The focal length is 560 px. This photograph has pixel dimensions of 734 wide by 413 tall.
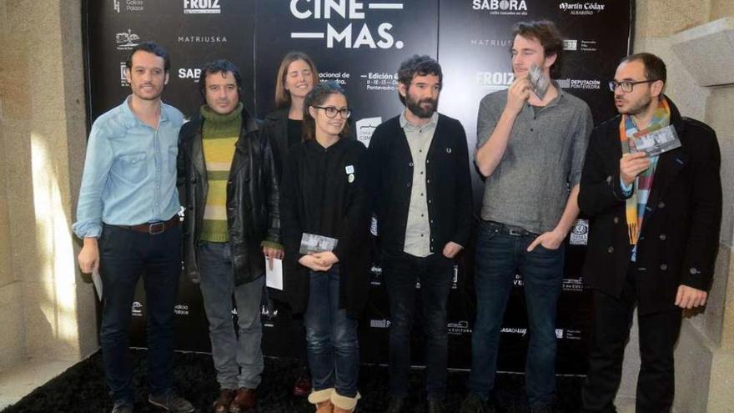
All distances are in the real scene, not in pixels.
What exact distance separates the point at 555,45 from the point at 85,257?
258 cm

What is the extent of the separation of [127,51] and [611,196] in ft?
10.4

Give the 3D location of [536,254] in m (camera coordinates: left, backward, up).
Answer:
(-0.85, -2.80, -0.24)

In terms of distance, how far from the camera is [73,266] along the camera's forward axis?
375 centimetres

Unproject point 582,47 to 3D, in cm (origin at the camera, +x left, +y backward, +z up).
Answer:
(-133, -346, 98)

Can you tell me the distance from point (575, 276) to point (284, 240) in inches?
78.4

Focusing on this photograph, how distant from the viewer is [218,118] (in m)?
2.86

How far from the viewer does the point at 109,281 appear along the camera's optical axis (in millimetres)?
2838

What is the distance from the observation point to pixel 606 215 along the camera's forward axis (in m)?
2.57

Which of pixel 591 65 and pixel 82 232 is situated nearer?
pixel 82 232

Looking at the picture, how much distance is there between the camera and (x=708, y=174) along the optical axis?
92.4 inches

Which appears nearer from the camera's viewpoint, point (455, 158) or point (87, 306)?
point (455, 158)

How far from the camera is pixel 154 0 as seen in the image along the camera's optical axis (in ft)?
12.1

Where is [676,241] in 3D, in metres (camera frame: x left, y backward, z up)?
(-1.33, -2.40, -0.15)

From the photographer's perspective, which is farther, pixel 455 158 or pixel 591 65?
pixel 591 65

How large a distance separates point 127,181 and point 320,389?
1.45 m

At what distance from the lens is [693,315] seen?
2934 mm

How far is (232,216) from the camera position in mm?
2857

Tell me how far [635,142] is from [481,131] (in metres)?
0.77

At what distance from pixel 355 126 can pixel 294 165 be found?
1010 millimetres

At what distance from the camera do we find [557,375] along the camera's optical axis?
371 cm
